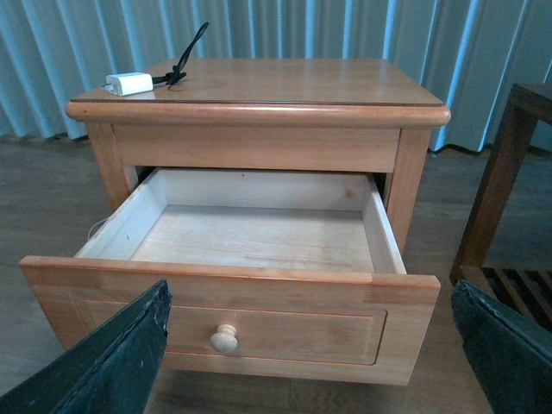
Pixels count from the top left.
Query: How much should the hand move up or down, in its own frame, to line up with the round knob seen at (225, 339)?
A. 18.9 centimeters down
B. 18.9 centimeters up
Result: A
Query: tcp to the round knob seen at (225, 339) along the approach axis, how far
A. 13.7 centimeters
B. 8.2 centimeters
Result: A
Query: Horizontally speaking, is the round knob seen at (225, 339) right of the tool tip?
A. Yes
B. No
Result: B
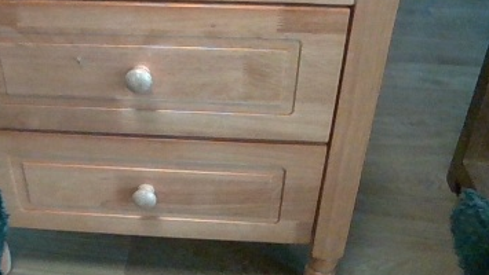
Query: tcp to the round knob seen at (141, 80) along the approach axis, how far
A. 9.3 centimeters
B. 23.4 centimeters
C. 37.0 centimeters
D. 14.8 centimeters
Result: C
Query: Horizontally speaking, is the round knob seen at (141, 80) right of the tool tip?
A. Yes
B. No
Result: B
